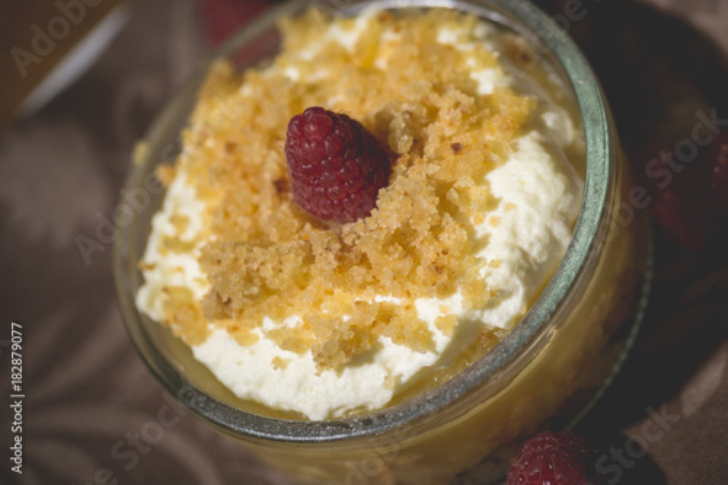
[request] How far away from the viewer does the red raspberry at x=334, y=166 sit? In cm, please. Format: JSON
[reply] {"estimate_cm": 18.2}
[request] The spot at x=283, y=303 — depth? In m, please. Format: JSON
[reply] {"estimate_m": 0.188}
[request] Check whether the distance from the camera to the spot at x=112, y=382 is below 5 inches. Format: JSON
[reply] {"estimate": false}
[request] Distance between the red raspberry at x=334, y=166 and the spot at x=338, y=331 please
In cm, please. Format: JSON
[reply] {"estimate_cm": 2.7}
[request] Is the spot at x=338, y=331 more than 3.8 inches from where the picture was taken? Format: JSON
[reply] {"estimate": true}
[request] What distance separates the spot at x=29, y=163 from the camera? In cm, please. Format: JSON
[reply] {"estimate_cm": 27.2}
